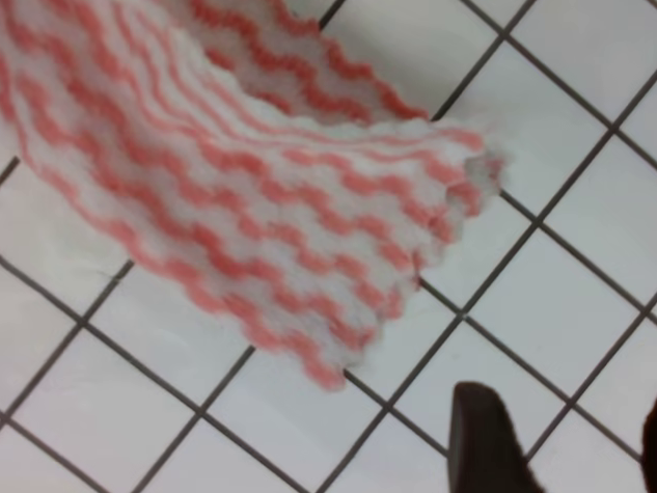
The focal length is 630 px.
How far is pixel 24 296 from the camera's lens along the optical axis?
200mm

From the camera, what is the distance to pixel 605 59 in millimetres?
214

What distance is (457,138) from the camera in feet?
0.685

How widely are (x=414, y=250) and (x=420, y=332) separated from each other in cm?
2.8

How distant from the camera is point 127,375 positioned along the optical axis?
0.668ft

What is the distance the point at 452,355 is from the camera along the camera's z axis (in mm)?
213

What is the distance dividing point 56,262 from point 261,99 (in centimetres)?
8.3

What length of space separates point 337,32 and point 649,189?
4.57 inches

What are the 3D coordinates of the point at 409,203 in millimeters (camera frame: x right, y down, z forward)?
(26, -14, 205)

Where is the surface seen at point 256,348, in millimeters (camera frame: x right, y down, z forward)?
(-24, 33, 206)

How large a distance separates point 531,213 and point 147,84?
0.428ft

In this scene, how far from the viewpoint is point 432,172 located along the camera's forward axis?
20.7 centimetres

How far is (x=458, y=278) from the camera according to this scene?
0.212 meters

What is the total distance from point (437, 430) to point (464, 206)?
0.076 metres

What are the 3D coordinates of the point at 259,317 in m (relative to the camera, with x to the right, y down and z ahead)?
(-0.022, 0.023, 0.200)

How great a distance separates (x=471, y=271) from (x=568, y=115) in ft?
0.198

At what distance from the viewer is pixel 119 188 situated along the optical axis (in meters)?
0.193

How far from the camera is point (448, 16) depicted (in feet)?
0.686
